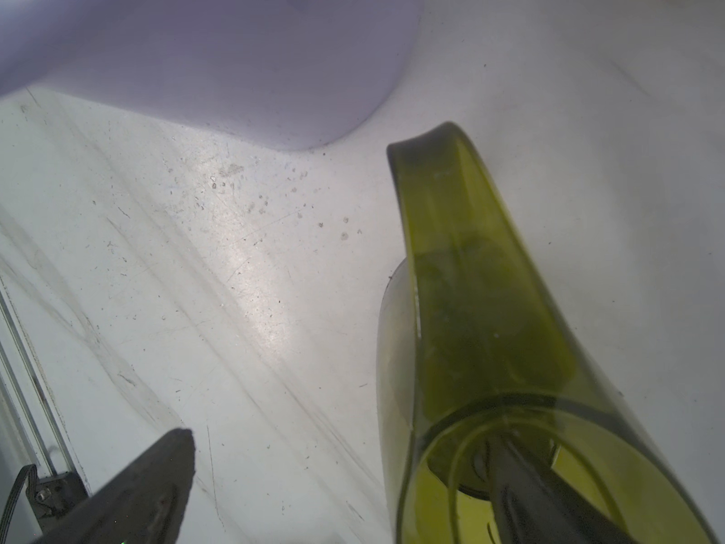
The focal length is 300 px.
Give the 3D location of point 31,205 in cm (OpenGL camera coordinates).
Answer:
(-29.6, 5.5, -25.0)

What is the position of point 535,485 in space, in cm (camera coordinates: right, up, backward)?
(4.0, -4.7, -7.5)

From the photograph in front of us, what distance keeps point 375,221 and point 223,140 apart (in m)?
0.125

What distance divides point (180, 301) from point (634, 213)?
31.5cm

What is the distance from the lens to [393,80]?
0.191m

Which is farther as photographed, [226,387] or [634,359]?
[226,387]

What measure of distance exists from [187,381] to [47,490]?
0.211 m

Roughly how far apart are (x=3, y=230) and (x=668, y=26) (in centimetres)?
50.9

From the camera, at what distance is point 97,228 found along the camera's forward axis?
242mm

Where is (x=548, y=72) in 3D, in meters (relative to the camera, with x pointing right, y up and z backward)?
(0.105, 0.106, -0.182)

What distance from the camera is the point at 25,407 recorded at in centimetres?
28.6

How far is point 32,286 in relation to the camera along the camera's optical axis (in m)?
0.262

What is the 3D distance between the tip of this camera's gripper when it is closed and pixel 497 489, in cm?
4.6

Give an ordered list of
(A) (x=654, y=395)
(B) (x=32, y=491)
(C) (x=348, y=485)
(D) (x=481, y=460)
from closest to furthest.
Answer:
(D) (x=481, y=460) < (A) (x=654, y=395) < (C) (x=348, y=485) < (B) (x=32, y=491)

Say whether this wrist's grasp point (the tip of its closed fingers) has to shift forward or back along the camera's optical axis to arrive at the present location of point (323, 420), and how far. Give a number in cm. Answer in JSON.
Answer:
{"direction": "forward", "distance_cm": 14.0}

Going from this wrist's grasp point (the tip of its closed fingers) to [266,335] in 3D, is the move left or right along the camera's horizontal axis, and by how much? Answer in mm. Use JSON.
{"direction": "left", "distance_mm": 69}

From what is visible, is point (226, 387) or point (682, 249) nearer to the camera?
point (682, 249)

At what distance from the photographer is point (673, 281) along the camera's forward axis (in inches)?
7.37

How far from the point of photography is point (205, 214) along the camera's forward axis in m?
0.226

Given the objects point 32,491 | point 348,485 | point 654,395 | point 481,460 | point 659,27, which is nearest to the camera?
point 481,460

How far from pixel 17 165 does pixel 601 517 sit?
0.419 meters

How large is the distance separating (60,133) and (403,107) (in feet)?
0.918

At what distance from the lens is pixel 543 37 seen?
180mm

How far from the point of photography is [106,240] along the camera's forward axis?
0.243m

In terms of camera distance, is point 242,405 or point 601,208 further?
point 242,405

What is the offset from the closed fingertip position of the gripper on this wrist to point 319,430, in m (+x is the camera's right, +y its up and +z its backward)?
(-0.028, -0.065, -0.142)

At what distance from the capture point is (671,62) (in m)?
0.174
